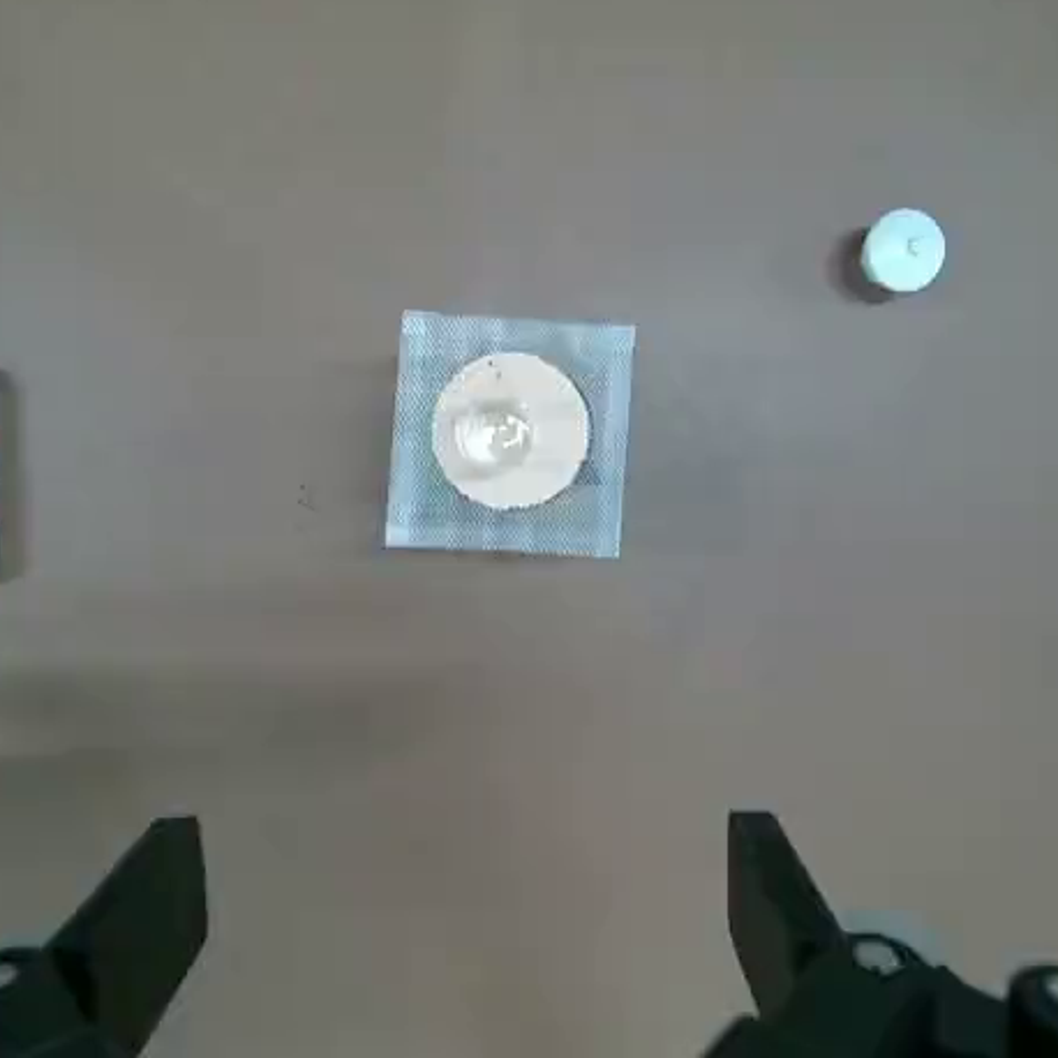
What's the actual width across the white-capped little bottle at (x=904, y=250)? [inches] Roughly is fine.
about 2 in
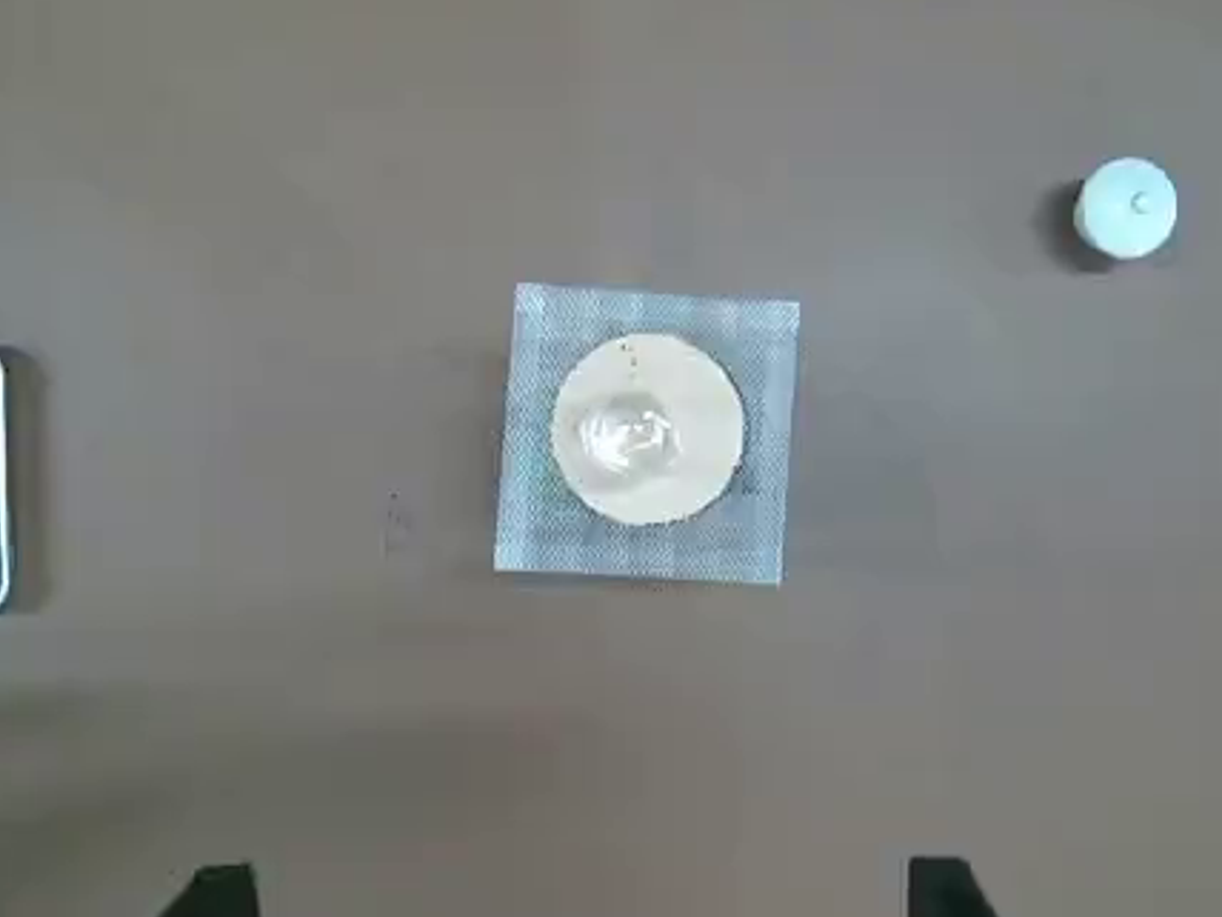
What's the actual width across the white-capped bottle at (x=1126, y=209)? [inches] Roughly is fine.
about 2 in
